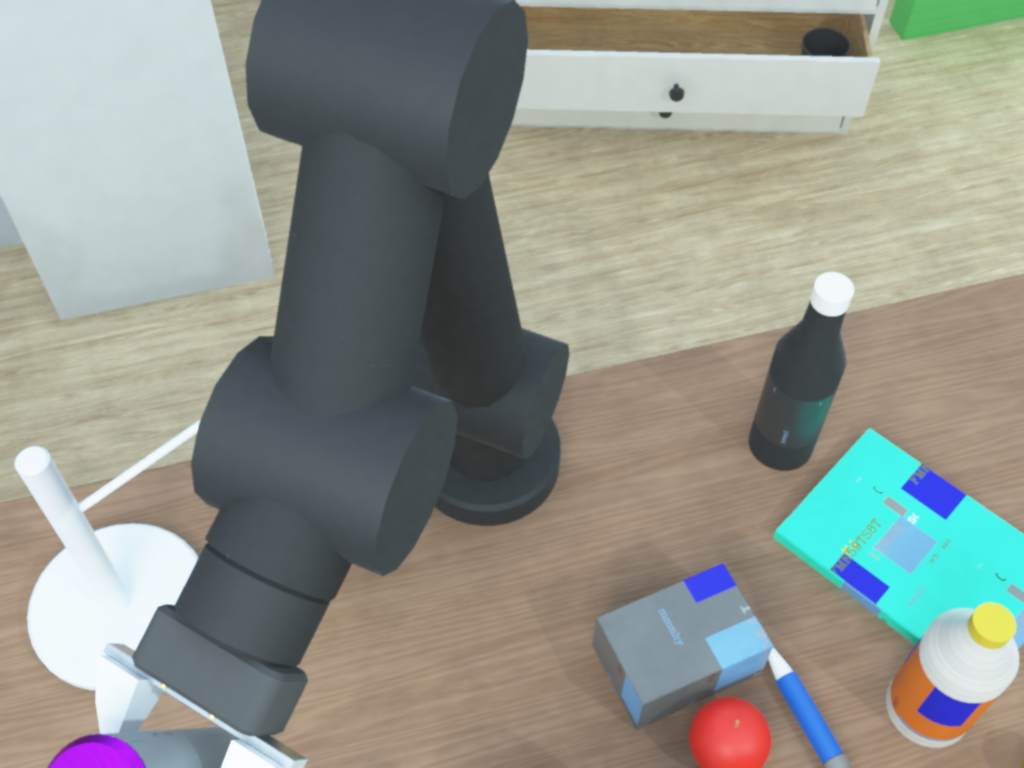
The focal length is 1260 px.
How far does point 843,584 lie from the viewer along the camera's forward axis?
1079 millimetres

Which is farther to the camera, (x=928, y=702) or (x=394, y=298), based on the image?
(x=928, y=702)

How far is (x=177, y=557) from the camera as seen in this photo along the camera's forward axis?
1.085 meters

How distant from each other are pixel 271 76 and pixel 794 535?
67.2 centimetres

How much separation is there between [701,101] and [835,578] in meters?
1.326

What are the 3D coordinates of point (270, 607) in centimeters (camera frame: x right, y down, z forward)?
(-12.5, 11.6, 65.1)

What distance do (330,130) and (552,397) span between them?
0.469 metres

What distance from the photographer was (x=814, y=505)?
43.98 inches

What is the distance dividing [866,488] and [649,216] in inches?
49.83

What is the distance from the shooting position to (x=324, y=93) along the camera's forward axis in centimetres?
60.5

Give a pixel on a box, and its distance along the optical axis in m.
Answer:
(680, 645), 0.994 m

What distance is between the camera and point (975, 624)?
887 millimetres

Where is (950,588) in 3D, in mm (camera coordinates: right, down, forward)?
(374, 174, 1072)

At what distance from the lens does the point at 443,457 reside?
2.324 ft

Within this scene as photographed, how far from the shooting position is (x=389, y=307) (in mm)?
640

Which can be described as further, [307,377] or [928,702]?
[928,702]

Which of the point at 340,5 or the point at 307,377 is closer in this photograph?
the point at 340,5

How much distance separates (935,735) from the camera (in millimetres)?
987
